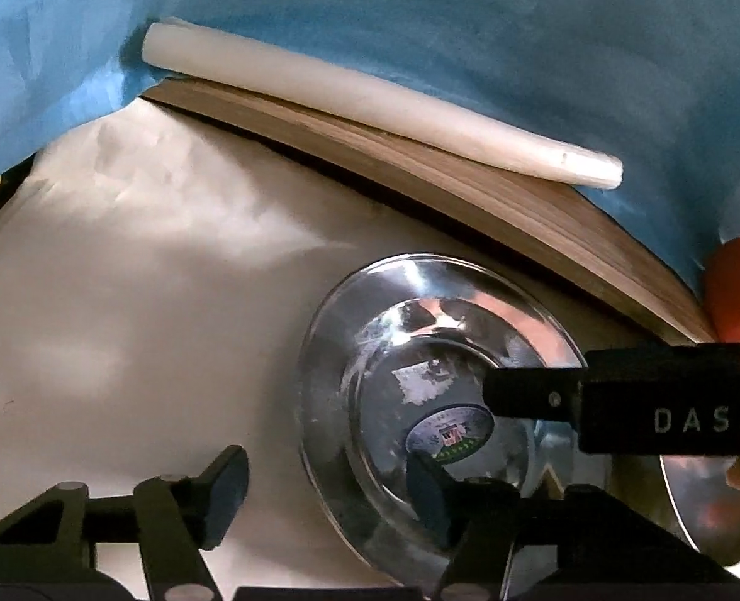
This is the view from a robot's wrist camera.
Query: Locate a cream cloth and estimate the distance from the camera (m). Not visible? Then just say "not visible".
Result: (102,324), 0.172m
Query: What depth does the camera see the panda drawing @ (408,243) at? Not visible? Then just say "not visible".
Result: not visible
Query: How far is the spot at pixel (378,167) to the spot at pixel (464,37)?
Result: 0.082m
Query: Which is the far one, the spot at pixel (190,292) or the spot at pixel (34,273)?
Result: The spot at pixel (190,292)
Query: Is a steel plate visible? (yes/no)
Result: Yes
